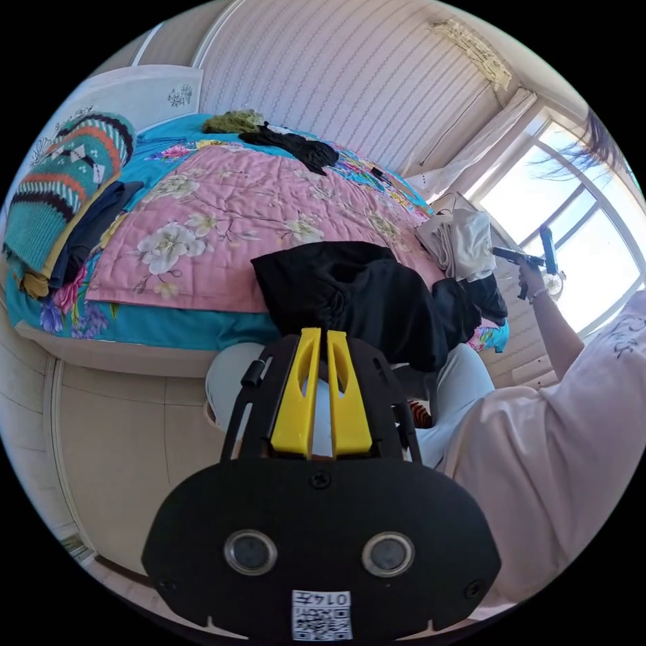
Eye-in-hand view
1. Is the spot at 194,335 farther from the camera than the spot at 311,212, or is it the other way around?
the spot at 311,212
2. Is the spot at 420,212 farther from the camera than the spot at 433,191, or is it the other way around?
the spot at 433,191
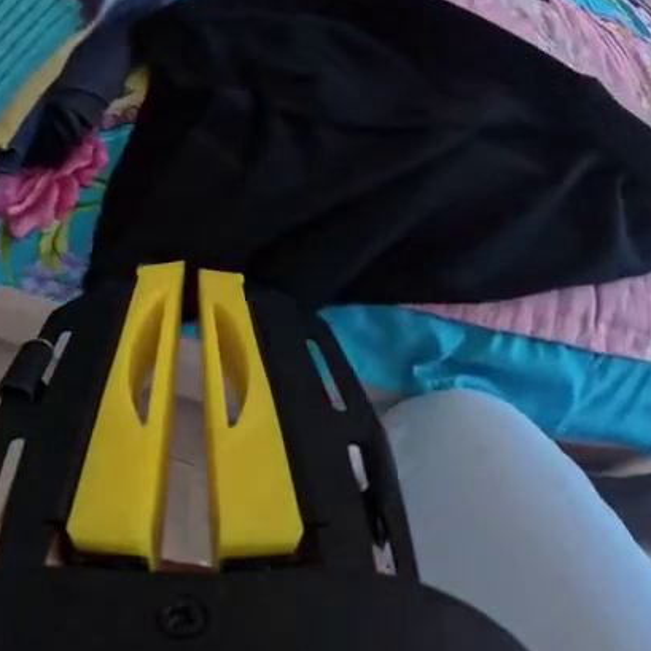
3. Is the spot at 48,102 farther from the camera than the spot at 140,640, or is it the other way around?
the spot at 48,102
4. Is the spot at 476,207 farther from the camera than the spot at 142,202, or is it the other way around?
the spot at 476,207
